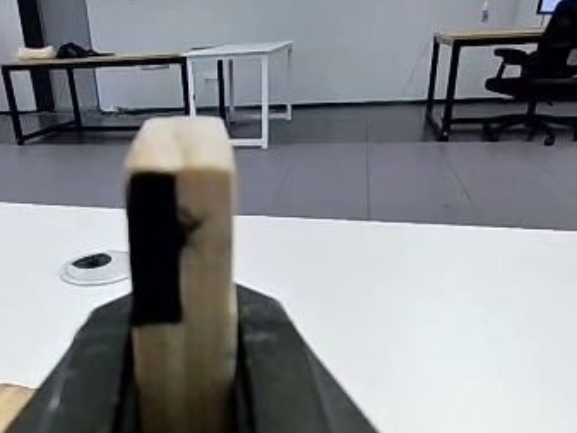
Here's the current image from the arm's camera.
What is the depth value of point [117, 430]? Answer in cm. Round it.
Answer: 6 cm
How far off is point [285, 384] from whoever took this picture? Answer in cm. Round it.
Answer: 6 cm
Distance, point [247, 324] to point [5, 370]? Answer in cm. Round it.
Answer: 20 cm
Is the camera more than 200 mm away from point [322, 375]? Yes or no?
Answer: no
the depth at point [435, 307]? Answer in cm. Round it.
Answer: 28 cm
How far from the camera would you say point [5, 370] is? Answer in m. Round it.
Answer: 0.22 m
